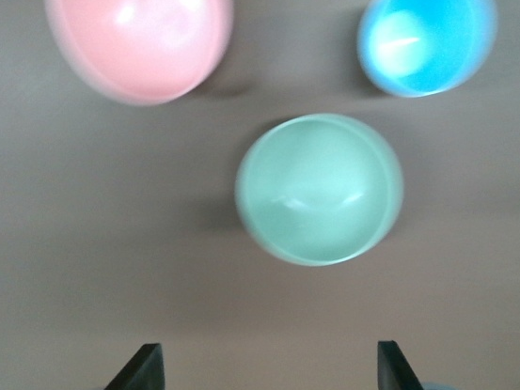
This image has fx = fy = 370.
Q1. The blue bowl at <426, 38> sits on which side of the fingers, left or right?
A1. The blue bowl at <426, 38>? right.

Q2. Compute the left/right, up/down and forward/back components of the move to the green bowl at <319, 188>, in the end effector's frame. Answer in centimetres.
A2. Move the gripper 4 cm to the right, 6 cm up and 19 cm forward.

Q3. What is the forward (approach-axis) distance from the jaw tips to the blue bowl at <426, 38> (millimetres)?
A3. About 141 mm.

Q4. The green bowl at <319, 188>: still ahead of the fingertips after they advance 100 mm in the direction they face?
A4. Yes

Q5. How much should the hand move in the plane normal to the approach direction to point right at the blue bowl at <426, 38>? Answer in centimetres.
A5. In the gripper's own frame, pointing the fingers straight at the blue bowl at <426, 38> calls for a shift of 11 cm to the right and 18 cm up.

